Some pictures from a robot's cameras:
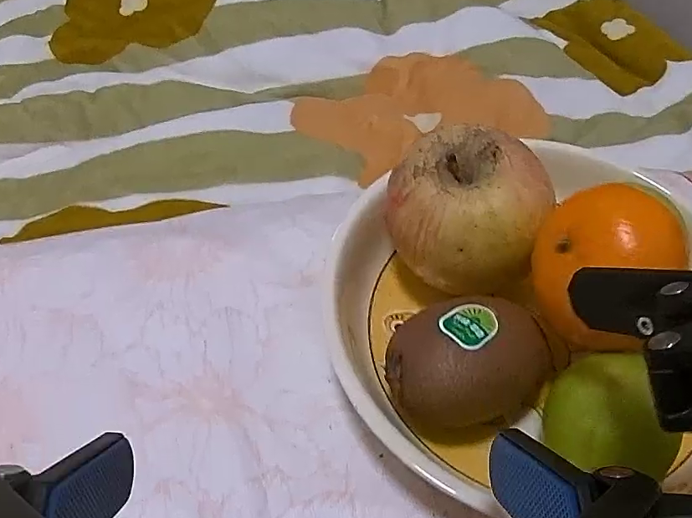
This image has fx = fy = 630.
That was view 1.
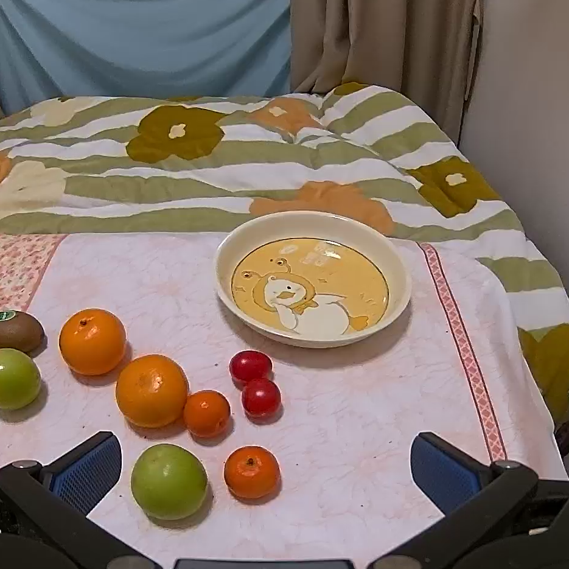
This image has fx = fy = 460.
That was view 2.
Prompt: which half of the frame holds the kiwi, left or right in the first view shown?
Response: right

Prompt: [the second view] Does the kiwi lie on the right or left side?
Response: left

